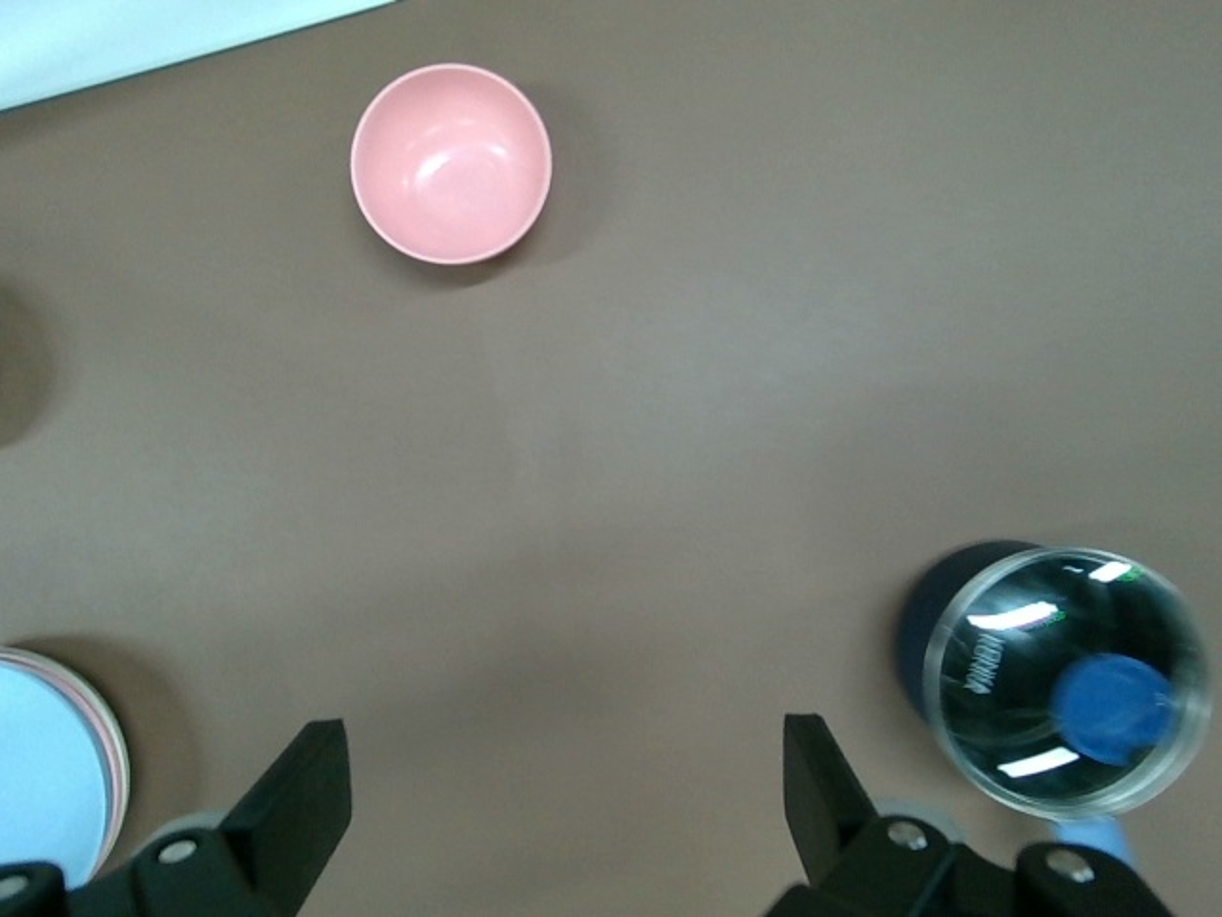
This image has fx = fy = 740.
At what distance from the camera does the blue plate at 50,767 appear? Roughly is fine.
The blue plate at 50,767 sits about 53 centimeters away.
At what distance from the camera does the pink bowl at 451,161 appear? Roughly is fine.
The pink bowl at 451,161 sits about 55 centimeters away.
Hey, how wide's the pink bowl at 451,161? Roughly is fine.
Roughly 14 centimeters.
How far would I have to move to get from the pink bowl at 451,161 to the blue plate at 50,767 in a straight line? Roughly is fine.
~53 centimeters
